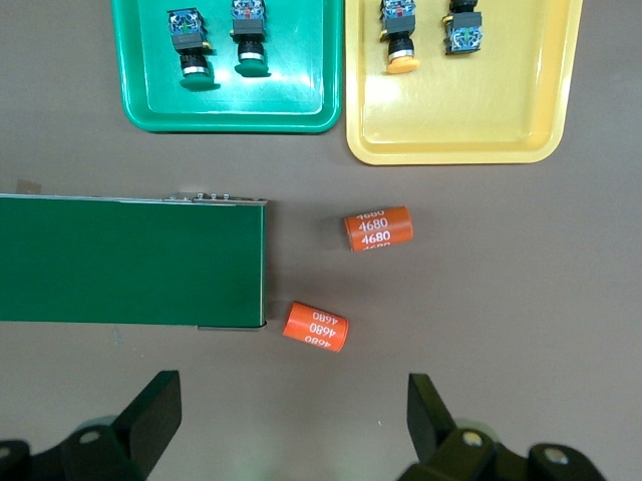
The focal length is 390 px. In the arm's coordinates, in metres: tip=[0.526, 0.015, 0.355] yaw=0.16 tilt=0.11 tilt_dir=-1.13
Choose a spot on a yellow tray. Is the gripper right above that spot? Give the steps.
Yellow tray: at (489, 105)
Going straight down, the gripper lands at: (303, 226)
Offset right in the picture: about 0.235 m
Offset up in the picture: about 0.150 m
Picture right, in the arm's axes = (cos(yaw), sin(yaw)) = (cos(0.16), sin(0.16)) = (0.987, 0.159)
Picture up, in the arm's axes = (-sin(yaw), cos(yaw)) = (-0.159, 0.987)
Move = offset right * picture right + offset up * picture up = 0.235 * (0.987, 0.159) + 0.150 * (-0.159, 0.987) = (0.208, 0.185) m
Goal = tip + move = (0.526, 0.015) + (0.208, 0.185) = (0.734, 0.200) m
Length of the move = sqrt(0.208^2 + 0.185^2) = 0.278 m
Lined up (within 0.02 m)? 0.278 >= 0.02, so no
